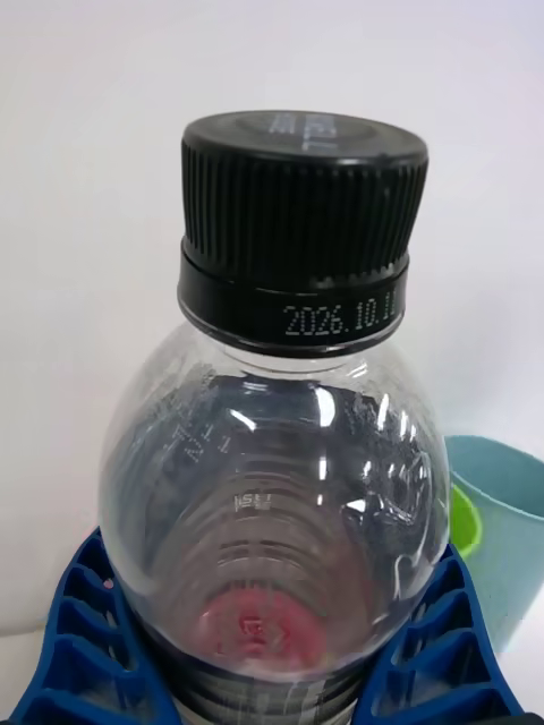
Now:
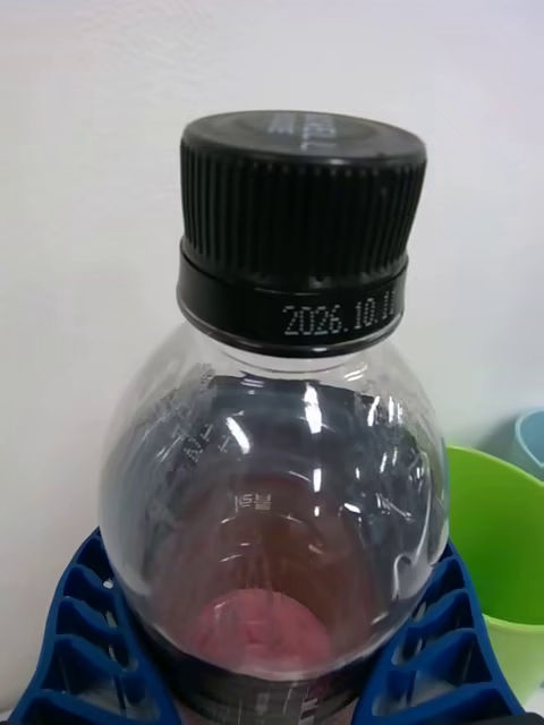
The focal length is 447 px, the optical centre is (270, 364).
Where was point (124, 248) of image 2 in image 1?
[157, 266]
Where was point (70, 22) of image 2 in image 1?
[149, 125]
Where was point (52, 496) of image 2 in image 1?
[72, 445]
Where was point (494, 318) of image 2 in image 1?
[421, 353]
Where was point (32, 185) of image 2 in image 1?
[105, 217]
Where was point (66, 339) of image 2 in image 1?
[107, 323]
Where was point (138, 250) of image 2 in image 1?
[167, 268]
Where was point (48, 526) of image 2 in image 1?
[64, 470]
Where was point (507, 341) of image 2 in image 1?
[431, 373]
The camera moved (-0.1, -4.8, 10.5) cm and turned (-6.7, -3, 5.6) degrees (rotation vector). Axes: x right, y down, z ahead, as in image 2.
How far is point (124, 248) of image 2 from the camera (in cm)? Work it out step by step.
Same point in image 1: (157, 266)
Lens distortion: small
With the camera's turn undone = (157, 266) rotated by (6.7, 3, -5.6) degrees = (167, 222)
Disparity in x = 167 − 124 = 43 px
Pixels from centre = 167 − 270 = -103 px
Depth = (focal length × move right − pixels from centre × move ahead) ÷ disparity = (447 × (-0.1) − (-103) × 10.5) ÷ 43 = (-44.7 − (-1081.5)) ÷ 43 = 1036.8 ÷ 43 = 24.1 cm
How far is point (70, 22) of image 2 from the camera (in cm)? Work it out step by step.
Same point in image 1: (149, 125)
Lens distortion: small
With the camera's turn undone = (149, 125) rotated by (6.7, 3, -5.6) degrees = (140, 70)
Disparity in x = 140 − 70 = 70 px
Pixels from centre = 140 − 270 = -130 px
Depth = (focal length × move right − pixels from centre × move ahead) ÷ disparity = (447 × (-0.1) − (-130) × 10.5) ÷ 70 = (-44.7 − (-1365)) ÷ 70 = 1320.3 ÷ 70 = 18.9 cm
